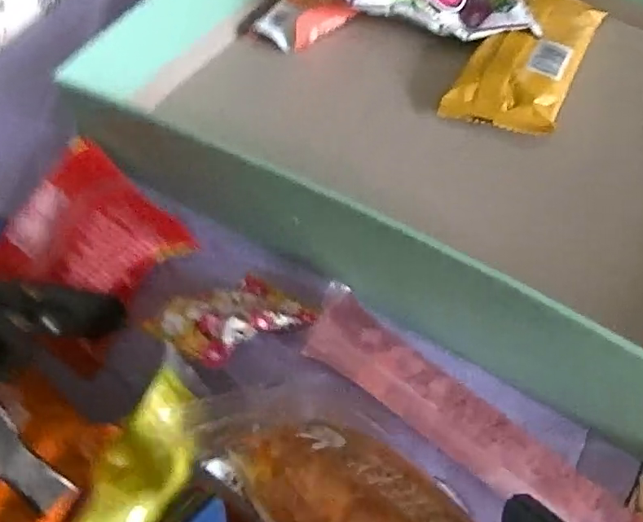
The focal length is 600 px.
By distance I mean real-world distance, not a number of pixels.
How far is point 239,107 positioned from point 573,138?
15.8cm

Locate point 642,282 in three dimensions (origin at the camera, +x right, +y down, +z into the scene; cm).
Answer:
(11.8, 0.5, 20.2)

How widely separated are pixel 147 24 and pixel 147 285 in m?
0.142

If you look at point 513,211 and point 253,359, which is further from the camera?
point 513,211

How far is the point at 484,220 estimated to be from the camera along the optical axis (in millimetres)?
229

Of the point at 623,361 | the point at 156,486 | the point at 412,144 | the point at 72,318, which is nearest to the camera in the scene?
the point at 623,361

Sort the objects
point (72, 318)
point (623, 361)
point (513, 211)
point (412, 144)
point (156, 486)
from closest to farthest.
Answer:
point (623, 361)
point (156, 486)
point (72, 318)
point (513, 211)
point (412, 144)

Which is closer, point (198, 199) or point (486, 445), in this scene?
point (486, 445)

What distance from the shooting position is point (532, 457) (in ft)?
0.551

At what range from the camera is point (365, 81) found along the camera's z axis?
0.944ft

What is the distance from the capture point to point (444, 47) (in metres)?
0.295

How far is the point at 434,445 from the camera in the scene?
180mm

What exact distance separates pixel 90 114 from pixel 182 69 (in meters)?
0.074

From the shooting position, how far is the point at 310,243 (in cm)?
21.0

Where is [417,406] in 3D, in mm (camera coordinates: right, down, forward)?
(30, 45, 185)

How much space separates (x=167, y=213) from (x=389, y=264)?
101 mm

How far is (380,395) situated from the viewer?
189 millimetres

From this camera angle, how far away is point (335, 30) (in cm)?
31.8

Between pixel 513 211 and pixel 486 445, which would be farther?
pixel 513 211

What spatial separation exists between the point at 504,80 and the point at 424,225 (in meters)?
0.082

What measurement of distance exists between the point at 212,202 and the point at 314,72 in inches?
4.01

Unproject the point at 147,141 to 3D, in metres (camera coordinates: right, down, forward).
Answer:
(-0.070, -0.050, 0.236)

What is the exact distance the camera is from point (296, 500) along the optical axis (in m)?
0.143
